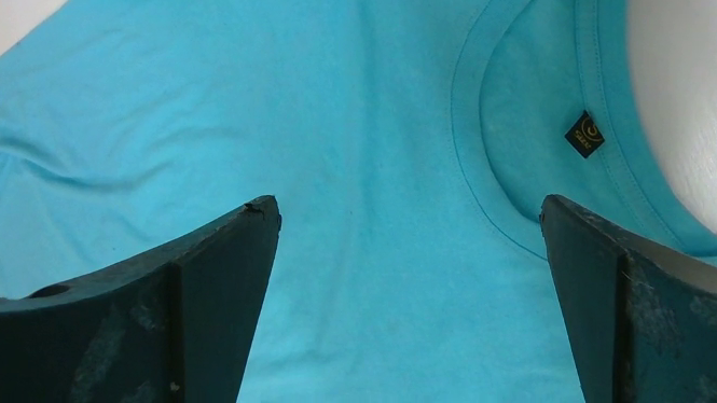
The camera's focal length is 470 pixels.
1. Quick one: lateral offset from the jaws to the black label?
Close to 0.087m right.
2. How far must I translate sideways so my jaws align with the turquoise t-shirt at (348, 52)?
Estimate: 0.037m left.
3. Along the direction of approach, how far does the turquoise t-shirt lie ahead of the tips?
That'd be 0.142m.
